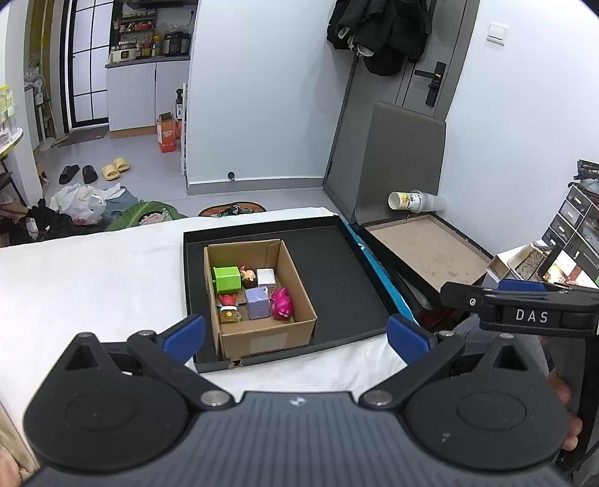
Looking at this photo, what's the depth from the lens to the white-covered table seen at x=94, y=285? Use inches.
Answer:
19.4 in from the camera.
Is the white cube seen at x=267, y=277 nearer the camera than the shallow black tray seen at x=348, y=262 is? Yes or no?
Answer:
yes
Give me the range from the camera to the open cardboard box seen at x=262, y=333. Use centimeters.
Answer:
Depth: 40.2 cm.
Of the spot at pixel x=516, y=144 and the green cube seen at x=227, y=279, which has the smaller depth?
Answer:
The green cube seen at x=227, y=279, by the look of it.
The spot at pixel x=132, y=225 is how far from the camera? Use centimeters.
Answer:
About 132.4 cm.
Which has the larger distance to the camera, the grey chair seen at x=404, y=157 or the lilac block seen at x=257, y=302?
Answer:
The grey chair is more distant.
